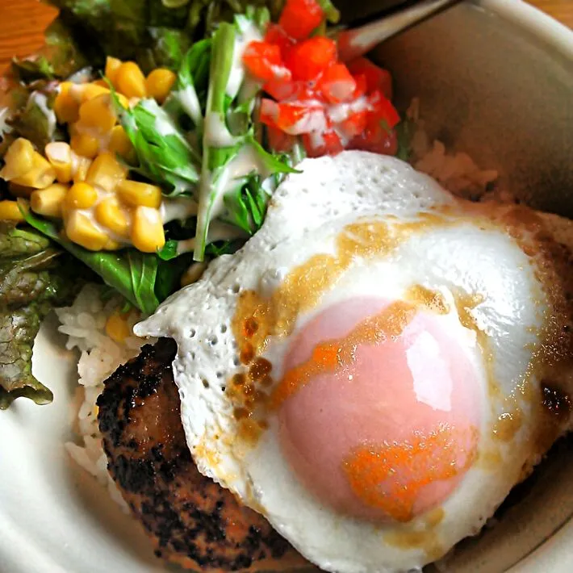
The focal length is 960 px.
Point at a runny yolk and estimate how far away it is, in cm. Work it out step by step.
Pixel: (379, 409)
Endpoints: (361, 298), (395, 519)
Size in the image = sqrt((395 - 361)**2 + (519 - 298)**2) = 224 px
Real size ~ 4.1 cm
Distance from the camera = focal length * real size / size in the image = 960 * 4.1 / 224 = 17.6 cm
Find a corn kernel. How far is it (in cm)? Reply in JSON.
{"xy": [147, 230], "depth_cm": 19.5}
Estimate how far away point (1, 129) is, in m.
0.203
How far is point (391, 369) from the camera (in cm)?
17.3
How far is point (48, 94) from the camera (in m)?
0.202
